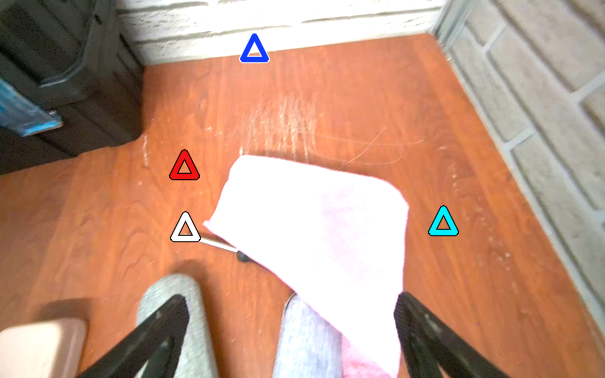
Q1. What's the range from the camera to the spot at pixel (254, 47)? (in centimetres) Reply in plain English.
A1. 39.4 centimeters from the camera.

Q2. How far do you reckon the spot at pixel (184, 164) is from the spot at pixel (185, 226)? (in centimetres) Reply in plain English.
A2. Looks like 8.5 centimeters.

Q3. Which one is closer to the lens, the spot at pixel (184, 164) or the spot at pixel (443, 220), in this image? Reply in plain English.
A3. The nearer one is the spot at pixel (443, 220).

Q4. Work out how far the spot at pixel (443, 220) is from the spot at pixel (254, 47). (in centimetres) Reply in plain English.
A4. The distance is about 40.3 centimeters.

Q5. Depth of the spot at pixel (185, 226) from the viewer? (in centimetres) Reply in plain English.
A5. 25.9 centimeters from the camera.

